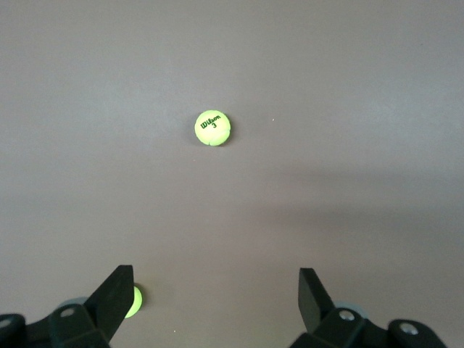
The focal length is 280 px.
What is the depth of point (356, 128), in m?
0.574
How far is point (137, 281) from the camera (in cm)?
63.8
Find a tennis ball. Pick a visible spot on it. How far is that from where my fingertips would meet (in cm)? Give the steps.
Where the fingertips would meet: pixel (216, 283), depth: about 16.4 cm
Tennis ball: pixel (213, 127), depth: about 52.3 cm
Forward = object depth - fingertip depth = 52.3 - 16.4 = 35.9 cm
Right of the fingertips: about -2.8 cm
Down from the fingertips: about -15.4 cm
Straight-line distance = sqrt(forward^2 + right^2 + down^2) = sqrt(35.9^2 + (-2.8)^2 + (-15.4)^2) = 39.2 cm
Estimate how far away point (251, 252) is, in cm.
61.9
